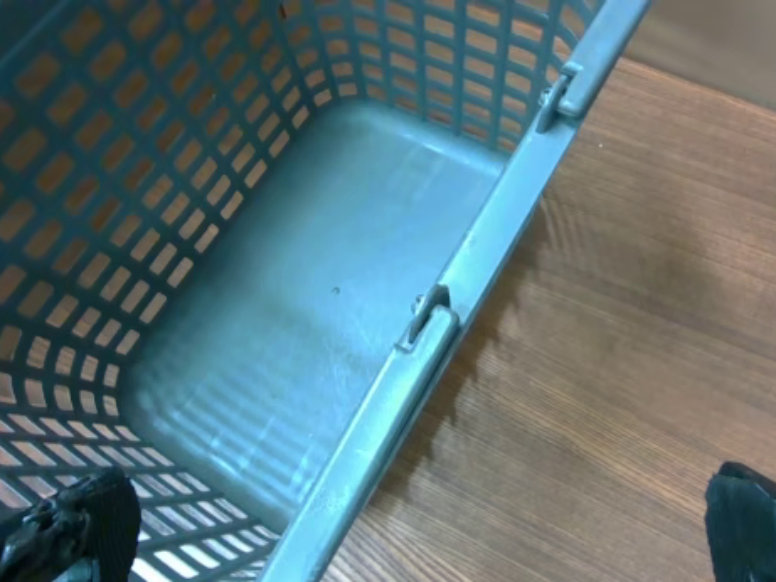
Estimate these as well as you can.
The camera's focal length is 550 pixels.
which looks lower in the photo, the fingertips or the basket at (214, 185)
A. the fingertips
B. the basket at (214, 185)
A.

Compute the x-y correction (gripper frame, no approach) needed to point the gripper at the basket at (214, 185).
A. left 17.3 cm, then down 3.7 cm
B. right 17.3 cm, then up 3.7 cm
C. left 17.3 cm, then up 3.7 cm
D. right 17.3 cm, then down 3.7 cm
A.

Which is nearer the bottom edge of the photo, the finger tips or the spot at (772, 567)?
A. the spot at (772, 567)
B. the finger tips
A.

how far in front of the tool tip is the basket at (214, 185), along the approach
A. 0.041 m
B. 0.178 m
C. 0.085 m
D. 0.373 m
D.

